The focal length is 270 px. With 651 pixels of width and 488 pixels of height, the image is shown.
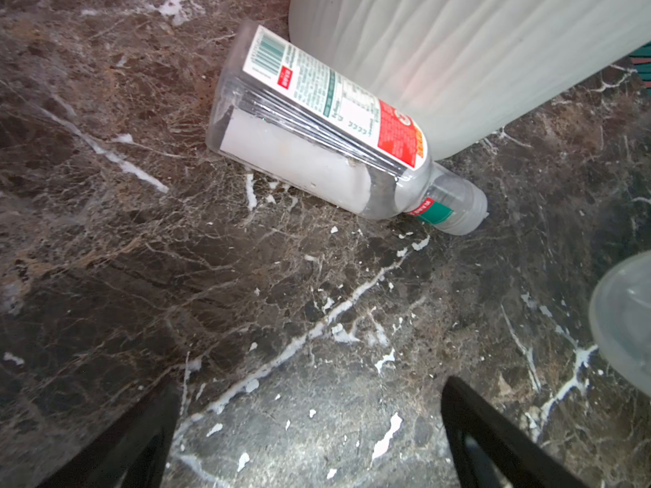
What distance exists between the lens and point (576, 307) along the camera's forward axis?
0.291 meters

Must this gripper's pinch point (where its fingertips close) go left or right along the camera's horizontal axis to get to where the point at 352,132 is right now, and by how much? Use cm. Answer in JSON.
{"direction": "right", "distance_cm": 2.1}

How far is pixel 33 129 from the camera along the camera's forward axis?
0.149m

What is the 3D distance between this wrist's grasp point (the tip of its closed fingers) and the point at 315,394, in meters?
0.092

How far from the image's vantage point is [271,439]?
163 millimetres

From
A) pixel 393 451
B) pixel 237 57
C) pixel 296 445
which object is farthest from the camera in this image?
pixel 393 451

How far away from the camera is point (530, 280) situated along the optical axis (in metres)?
0.275

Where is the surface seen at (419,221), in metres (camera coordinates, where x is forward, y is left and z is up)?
(0.241, -0.080, 0.018)

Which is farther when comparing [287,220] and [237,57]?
[287,220]

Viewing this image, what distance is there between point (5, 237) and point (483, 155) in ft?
1.238

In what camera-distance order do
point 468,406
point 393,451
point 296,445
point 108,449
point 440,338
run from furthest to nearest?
point 440,338 > point 393,451 > point 296,445 > point 468,406 > point 108,449

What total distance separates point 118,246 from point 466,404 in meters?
0.182

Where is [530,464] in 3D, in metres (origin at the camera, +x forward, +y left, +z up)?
(0.065, -0.045, -0.045)

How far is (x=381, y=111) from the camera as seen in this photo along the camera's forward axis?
167 millimetres

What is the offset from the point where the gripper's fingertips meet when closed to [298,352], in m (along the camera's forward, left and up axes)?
(0.084, 0.011, -0.018)

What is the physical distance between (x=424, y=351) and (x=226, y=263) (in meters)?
0.158

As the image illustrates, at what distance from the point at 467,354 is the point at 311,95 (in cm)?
21.4

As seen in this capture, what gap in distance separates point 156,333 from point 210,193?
0.086m

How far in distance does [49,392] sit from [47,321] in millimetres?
33

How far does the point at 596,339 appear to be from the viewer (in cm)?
28.8

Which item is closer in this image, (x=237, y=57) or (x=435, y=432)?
(x=237, y=57)

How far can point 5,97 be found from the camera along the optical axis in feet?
0.481

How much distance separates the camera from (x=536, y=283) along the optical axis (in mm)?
277

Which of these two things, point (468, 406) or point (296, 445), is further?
point (296, 445)

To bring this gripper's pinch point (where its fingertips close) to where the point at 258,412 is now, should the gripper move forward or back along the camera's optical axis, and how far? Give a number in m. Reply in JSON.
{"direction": "forward", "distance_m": 0.068}

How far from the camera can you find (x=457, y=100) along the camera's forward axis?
0.574 ft

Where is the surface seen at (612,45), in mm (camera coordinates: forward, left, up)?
(140, -139, 90)
